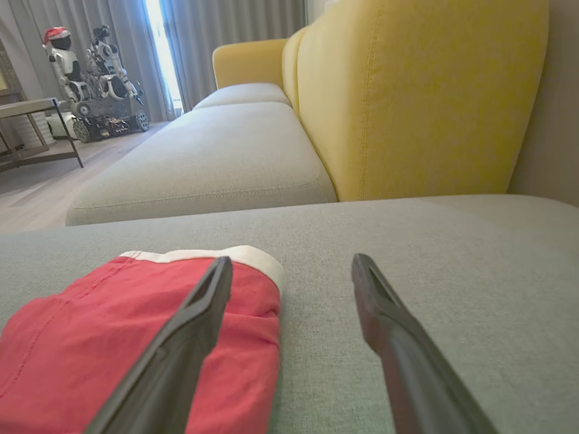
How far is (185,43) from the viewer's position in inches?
129.75

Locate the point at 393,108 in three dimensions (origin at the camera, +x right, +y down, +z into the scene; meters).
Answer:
(0.163, -0.170, 0.480)

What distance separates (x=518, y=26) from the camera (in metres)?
0.433

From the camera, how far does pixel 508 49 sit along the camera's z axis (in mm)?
445

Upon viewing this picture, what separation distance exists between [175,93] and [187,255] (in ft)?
12.544

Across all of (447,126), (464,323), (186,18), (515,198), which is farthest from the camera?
(186,18)

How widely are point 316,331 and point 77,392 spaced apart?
0.457 ft

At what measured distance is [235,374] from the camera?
146mm

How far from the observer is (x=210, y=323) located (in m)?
0.082

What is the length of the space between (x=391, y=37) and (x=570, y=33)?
27.0 cm

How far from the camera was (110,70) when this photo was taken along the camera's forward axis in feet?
9.823

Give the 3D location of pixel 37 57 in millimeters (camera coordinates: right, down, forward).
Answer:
(-2717, -1726, 3203)

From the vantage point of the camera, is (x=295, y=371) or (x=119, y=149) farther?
(x=119, y=149)

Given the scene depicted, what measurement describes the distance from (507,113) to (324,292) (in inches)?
18.48

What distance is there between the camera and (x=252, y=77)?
267.7cm

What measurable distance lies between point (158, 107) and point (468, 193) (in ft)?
12.265

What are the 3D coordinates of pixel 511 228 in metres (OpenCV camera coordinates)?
(0.238, 0.012, 0.316)

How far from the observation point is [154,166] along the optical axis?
664 millimetres

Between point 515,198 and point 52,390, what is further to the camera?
point 515,198

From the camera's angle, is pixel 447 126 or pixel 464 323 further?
pixel 447 126

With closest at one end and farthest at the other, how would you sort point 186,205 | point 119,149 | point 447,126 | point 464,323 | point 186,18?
point 464,323
point 447,126
point 186,205
point 119,149
point 186,18

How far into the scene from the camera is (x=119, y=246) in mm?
329

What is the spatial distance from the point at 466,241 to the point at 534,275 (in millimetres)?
64
